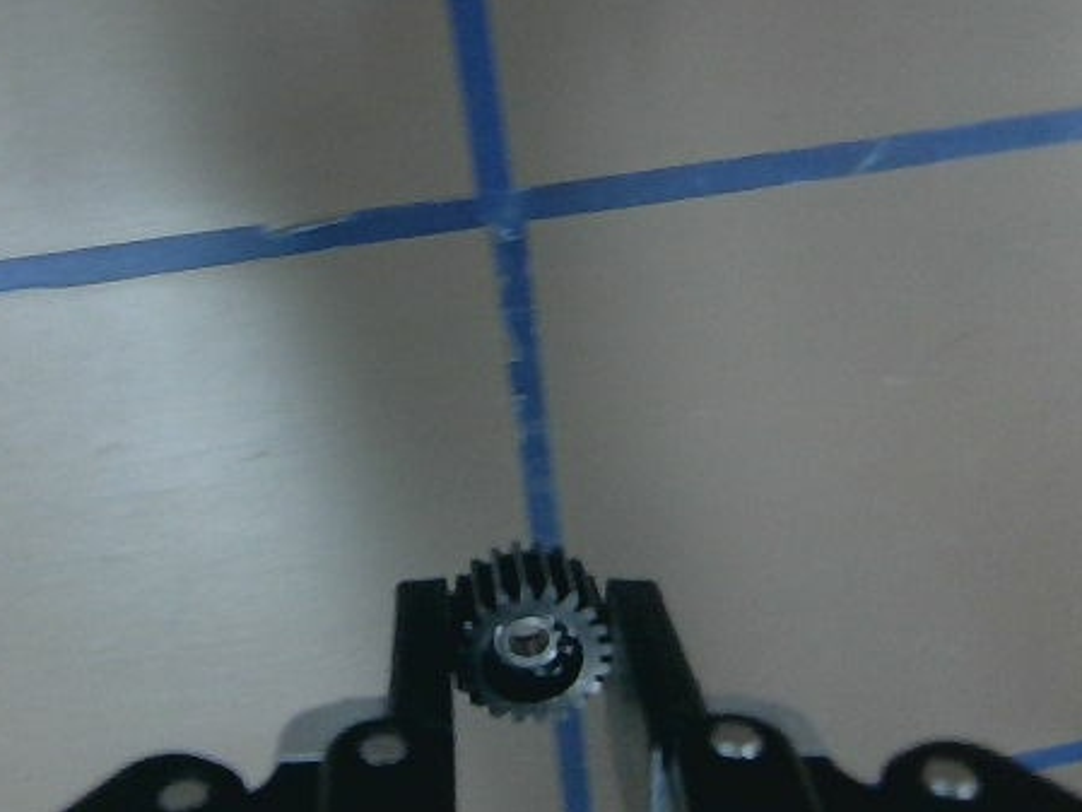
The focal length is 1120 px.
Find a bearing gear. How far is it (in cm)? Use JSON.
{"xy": [533, 656], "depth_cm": 14.1}
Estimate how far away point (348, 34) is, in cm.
28.2
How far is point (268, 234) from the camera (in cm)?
29.8
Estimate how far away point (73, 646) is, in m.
0.339
